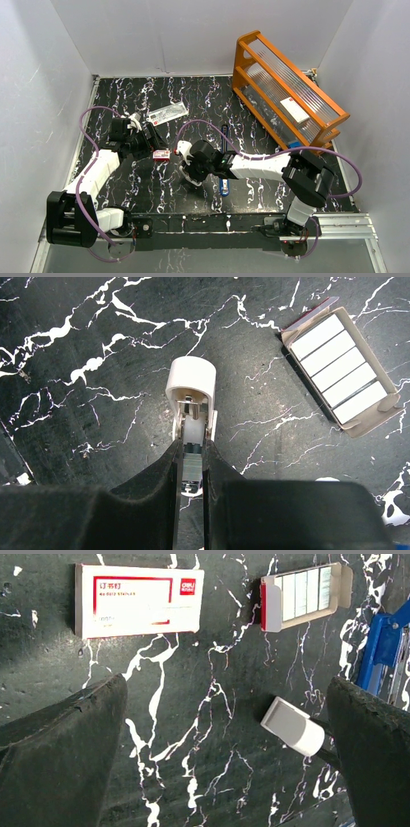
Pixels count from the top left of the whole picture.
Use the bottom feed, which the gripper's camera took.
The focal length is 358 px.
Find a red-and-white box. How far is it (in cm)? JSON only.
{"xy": [140, 599], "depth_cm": 19.0}
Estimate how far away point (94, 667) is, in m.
0.203
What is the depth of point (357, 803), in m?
0.112
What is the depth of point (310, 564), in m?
0.280
